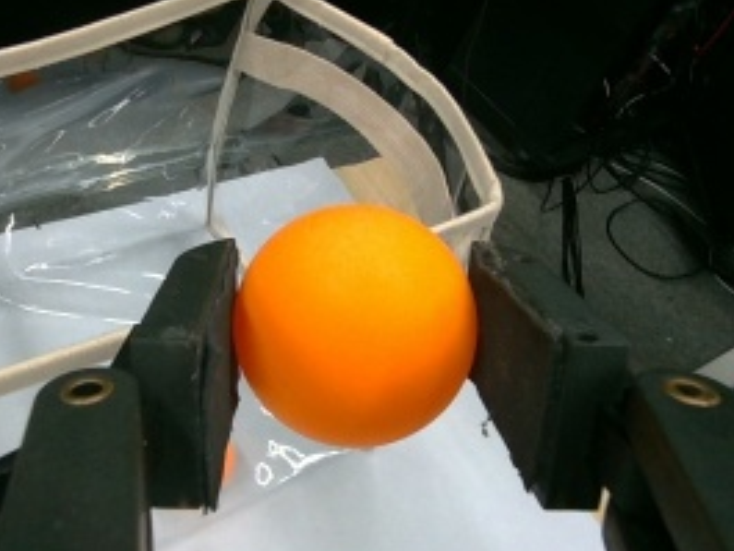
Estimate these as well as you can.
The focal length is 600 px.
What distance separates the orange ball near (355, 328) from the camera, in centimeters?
About 8.3 centimeters

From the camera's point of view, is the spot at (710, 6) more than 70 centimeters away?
Yes

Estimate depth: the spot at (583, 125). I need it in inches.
About 64.7 inches

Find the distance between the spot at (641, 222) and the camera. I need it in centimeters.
About 165.5 centimeters

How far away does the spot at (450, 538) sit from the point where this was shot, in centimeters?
About 36.4 centimeters

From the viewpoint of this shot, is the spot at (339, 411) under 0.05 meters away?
No

